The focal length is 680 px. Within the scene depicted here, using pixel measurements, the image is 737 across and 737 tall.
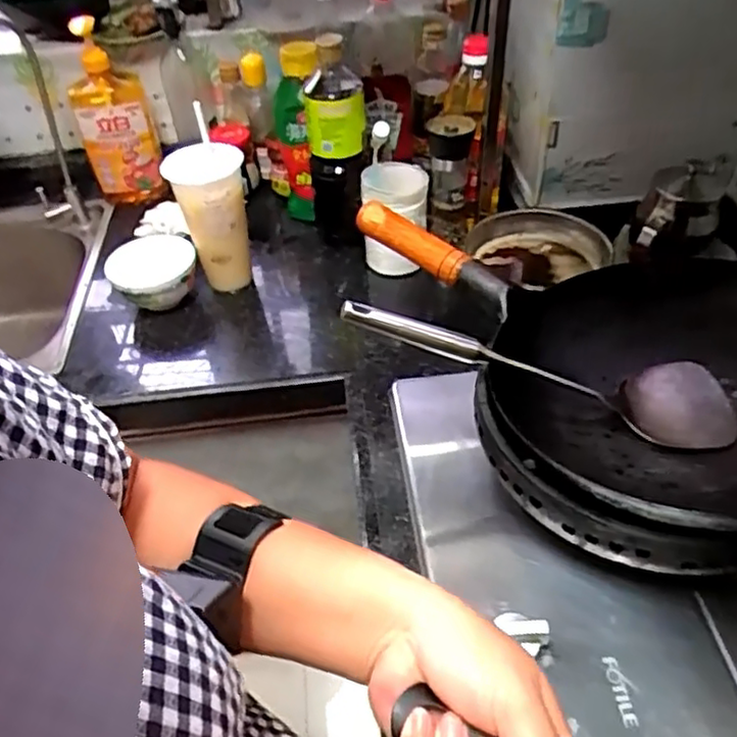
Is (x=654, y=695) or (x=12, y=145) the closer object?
(x=654, y=695)

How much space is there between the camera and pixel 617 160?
88.4cm

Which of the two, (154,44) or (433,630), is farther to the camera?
(154,44)

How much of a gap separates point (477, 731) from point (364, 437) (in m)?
0.44

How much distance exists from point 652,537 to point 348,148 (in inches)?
23.16

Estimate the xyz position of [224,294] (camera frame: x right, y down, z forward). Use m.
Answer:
(-0.192, -0.099, 0.904)

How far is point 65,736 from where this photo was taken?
0.20 metres

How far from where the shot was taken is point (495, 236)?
2.915 feet

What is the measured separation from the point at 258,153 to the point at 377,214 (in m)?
0.46

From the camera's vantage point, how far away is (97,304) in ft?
4.37

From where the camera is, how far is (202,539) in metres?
0.36

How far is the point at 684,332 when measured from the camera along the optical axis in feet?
2.15

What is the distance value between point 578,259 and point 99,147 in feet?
2.37

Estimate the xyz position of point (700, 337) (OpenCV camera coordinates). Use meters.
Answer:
(0.319, -0.030, 0.650)

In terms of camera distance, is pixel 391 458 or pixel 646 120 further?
pixel 646 120

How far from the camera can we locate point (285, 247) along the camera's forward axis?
104.5cm

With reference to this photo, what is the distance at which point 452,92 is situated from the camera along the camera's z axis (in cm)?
90.0

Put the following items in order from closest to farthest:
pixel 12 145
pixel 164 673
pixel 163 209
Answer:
pixel 164 673
pixel 163 209
pixel 12 145

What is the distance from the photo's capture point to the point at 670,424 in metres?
0.62

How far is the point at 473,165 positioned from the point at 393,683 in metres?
0.73

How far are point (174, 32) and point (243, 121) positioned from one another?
156mm

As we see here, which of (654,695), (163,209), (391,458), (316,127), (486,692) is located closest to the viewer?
(486,692)

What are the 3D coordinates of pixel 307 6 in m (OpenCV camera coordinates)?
(-0.088, -0.523, 0.980)
